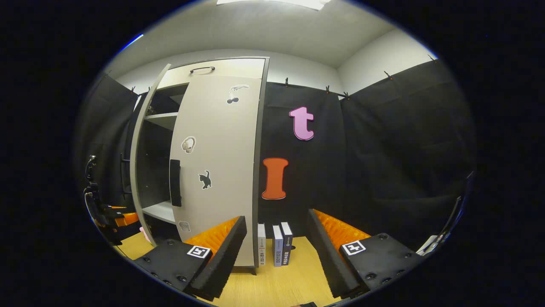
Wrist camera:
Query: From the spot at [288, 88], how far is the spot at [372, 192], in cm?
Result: Taking depth into account, the spot at [288, 88] and the spot at [372, 192] are 117.7 centimeters apart.
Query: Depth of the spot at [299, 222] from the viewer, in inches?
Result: The spot at [299, 222] has a depth from the camera of 36.0 inches.
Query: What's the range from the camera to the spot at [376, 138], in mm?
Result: Relative to the camera, the spot at [376, 138] sits at a depth of 767 millimeters.
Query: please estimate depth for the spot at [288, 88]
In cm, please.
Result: Along the camera's viewing axis, the spot at [288, 88] is 106.0 centimeters out.
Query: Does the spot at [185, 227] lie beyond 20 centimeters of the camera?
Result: yes
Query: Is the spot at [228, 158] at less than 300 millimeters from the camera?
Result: no
